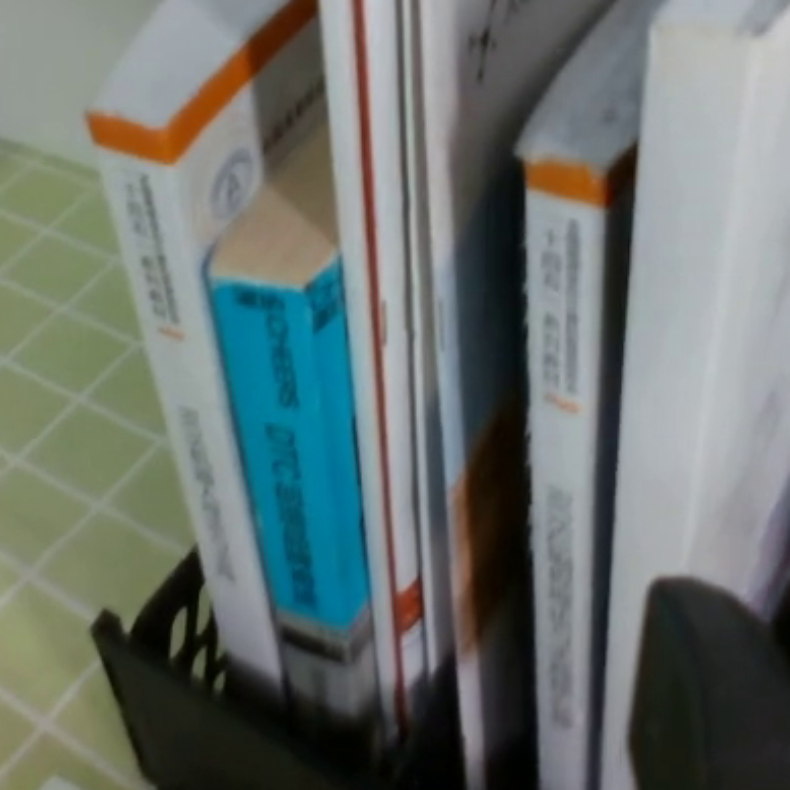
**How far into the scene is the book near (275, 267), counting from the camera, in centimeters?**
23.6 cm

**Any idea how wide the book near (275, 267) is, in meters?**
0.026 m

